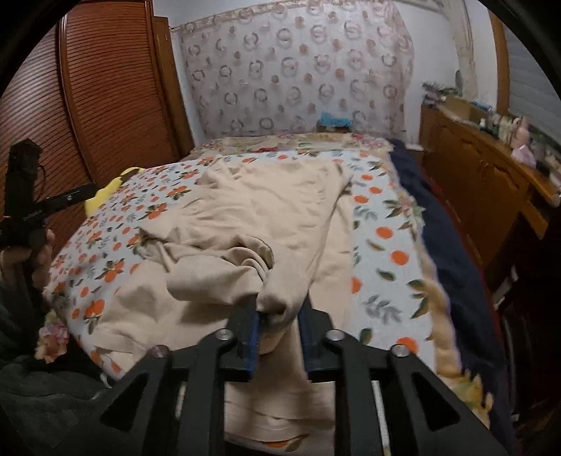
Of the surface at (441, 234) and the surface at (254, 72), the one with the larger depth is the surface at (254, 72).
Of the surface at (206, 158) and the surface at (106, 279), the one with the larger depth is the surface at (206, 158).
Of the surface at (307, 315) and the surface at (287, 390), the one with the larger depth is the surface at (287, 390).
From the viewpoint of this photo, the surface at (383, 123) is 171.0 cm away.
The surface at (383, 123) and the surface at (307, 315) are 219.7 cm apart.
